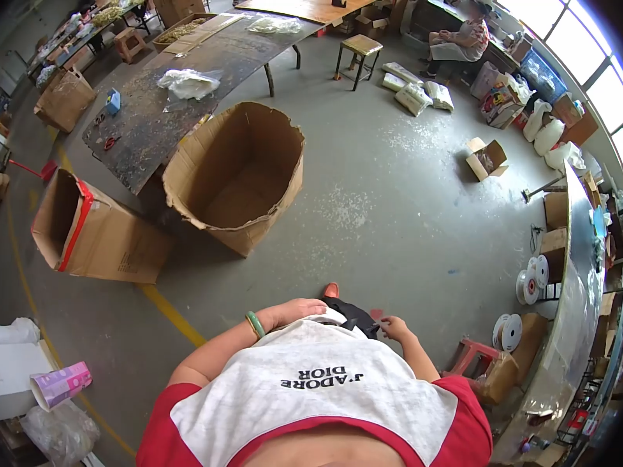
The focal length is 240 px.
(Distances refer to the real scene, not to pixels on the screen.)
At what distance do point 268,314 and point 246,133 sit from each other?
101.7 centimetres

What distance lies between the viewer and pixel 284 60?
172.6 cm

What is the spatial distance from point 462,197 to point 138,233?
2.185 meters

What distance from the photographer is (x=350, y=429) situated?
145 mm

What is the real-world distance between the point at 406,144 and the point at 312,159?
0.761m

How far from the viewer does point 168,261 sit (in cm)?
129.3

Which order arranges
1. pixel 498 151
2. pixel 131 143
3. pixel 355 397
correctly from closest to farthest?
pixel 355 397, pixel 131 143, pixel 498 151

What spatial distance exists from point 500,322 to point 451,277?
61.8 centimetres

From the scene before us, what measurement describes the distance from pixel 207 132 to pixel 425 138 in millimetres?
1603

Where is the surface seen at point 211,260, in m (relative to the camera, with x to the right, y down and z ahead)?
(-0.604, 0.160, 1.354)

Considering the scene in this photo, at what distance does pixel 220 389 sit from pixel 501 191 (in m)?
2.315

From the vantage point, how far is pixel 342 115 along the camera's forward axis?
1.670m

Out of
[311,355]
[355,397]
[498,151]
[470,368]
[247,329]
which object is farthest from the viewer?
[498,151]

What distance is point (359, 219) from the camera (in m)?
1.488

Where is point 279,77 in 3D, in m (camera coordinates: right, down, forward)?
(-0.238, -1.295, 1.669)

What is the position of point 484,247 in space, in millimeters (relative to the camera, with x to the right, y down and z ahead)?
(1322, 98, 1473)

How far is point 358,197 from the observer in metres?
1.528

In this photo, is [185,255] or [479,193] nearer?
[185,255]

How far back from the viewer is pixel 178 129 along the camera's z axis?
3.038 feet

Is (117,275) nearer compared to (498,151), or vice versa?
(117,275)

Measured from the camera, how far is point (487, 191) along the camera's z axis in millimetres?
1609

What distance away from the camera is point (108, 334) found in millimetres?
1140

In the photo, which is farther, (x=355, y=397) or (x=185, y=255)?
(x=185, y=255)
